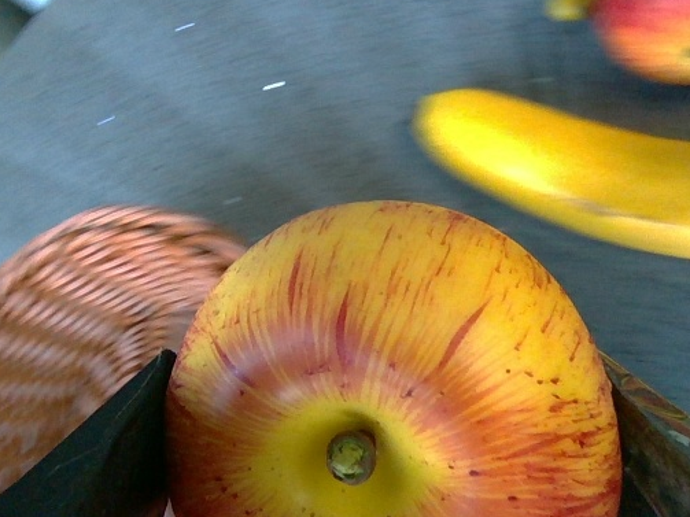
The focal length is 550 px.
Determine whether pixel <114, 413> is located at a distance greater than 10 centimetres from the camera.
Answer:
No
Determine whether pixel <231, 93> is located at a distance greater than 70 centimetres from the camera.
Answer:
No
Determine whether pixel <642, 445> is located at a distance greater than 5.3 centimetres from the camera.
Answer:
Yes
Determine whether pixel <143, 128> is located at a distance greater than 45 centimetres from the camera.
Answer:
No
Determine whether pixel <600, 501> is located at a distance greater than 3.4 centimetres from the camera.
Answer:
Yes
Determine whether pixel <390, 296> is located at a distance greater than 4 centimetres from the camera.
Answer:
Yes
